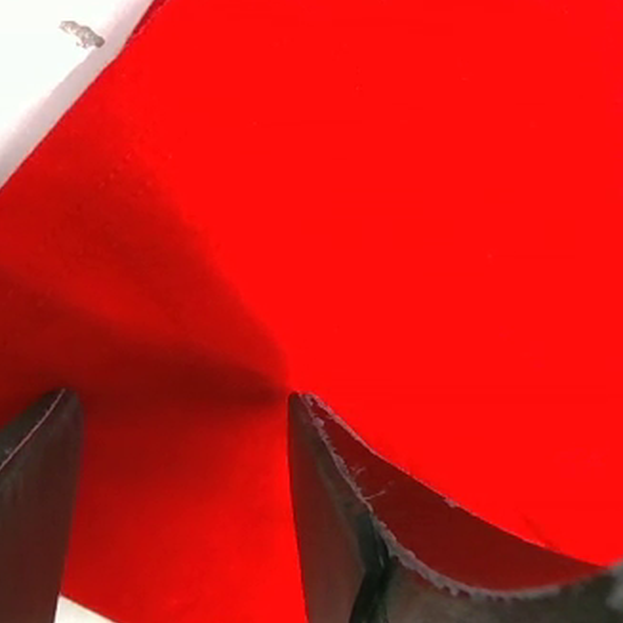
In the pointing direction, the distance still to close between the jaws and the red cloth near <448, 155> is 5.7 centimeters.
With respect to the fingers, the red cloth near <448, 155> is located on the right.
